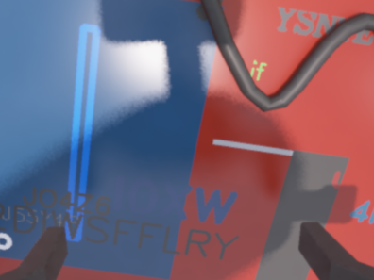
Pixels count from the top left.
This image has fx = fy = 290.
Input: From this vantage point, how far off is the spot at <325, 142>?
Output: 132 millimeters.
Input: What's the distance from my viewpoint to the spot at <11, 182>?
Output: 129 millimeters.
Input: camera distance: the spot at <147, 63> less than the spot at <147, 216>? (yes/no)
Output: Yes.
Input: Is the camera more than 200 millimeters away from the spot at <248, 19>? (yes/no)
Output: No.
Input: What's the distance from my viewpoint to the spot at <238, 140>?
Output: 128 millimeters.
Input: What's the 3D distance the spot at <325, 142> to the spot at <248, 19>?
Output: 63 millimeters.
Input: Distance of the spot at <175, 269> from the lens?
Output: 153 millimeters.
